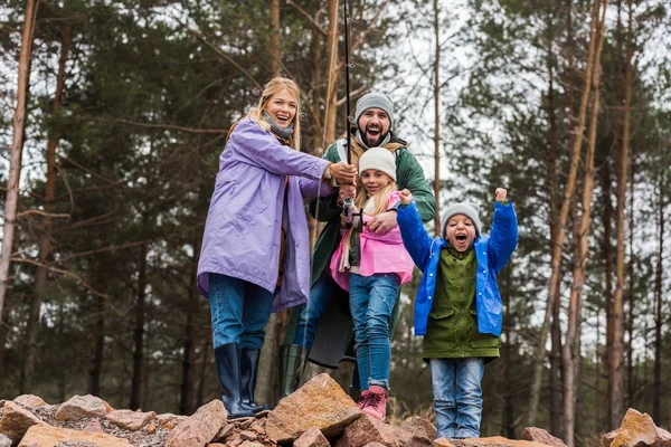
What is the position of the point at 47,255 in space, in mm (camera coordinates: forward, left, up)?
(16422, 5513, -610)

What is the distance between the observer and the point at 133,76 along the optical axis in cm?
1539

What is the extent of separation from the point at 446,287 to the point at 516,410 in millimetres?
20612

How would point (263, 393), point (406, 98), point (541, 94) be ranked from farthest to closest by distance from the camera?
point (541, 94), point (406, 98), point (263, 393)

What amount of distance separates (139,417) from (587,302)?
59.1ft

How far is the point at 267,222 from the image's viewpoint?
192 inches

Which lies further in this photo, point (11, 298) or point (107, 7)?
point (11, 298)

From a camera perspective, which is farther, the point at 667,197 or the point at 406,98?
the point at 667,197

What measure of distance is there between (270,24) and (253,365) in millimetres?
8796

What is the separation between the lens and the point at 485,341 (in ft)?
16.6

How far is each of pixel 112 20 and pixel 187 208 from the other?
635 centimetres

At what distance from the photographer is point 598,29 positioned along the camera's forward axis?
1342 centimetres

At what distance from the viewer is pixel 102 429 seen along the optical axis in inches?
181

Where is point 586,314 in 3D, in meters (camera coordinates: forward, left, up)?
(21.66, -6.34, -2.30)

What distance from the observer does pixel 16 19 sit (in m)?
15.6

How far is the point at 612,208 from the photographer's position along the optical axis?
65.1ft

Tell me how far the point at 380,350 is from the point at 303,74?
996cm

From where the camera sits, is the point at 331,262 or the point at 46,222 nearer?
the point at 331,262

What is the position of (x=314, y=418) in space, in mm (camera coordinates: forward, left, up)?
(4258, 103, -969)

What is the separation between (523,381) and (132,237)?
1099cm

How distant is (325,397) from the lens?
436cm

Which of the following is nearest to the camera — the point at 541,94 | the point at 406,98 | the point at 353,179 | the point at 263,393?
the point at 353,179

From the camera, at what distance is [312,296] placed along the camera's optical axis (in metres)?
5.27
